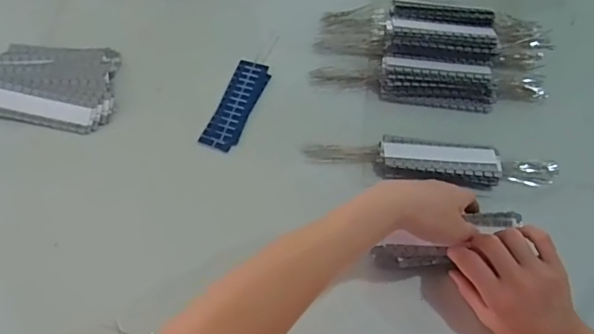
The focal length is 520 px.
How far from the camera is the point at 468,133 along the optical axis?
653 millimetres

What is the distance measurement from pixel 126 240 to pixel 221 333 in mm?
326

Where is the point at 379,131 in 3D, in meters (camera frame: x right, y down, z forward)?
(0.101, -0.042, 0.633)

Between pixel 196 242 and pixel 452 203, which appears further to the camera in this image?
pixel 196 242

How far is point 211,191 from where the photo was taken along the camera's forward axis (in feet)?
2.003

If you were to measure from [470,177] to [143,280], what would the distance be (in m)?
0.392

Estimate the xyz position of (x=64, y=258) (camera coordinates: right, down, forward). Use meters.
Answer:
(-0.262, 0.104, 0.592)

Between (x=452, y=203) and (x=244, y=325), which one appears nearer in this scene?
(x=244, y=325)

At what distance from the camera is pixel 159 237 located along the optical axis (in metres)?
0.612

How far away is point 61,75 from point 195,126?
175 millimetres

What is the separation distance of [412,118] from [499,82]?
0.113 m

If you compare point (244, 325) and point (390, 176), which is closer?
point (244, 325)

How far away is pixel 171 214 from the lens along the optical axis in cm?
61.3

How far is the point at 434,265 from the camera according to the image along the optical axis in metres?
0.508

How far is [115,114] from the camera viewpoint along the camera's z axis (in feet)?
2.058

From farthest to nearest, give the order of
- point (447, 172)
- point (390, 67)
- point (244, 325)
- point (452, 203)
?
point (390, 67) > point (447, 172) > point (452, 203) > point (244, 325)

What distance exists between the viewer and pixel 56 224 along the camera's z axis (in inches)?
23.58

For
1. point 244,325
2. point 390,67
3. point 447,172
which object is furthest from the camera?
point 390,67

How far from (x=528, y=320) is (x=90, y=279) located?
1.524 feet

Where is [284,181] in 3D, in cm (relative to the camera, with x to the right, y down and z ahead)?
(-1.3, 1.8, 59.5)

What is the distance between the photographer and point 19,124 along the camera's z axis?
619 mm

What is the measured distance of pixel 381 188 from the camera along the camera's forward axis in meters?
0.408

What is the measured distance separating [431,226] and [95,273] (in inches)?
15.23
